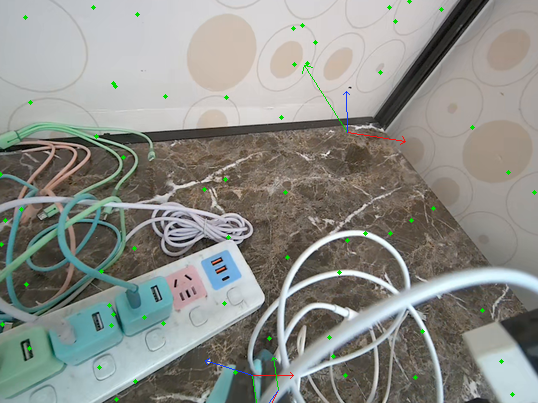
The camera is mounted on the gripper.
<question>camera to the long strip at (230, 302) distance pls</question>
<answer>28.3 centimeters</answer>
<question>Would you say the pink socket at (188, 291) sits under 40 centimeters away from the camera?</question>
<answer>yes</answer>
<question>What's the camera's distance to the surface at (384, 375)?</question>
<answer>32.8 centimeters</answer>
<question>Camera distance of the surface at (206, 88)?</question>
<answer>44.2 centimeters</answer>
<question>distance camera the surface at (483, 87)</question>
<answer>54.7 centimeters</answer>
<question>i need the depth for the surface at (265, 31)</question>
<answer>41.8 centimeters</answer>
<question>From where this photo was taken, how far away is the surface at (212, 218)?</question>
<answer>36.1 centimeters</answer>
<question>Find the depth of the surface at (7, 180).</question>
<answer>30.5 centimeters</answer>
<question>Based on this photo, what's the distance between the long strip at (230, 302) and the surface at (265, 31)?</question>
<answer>35.1 centimeters</answer>
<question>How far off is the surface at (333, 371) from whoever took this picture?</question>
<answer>31.1 centimeters</answer>
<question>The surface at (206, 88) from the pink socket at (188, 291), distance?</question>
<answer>29.8 centimeters</answer>
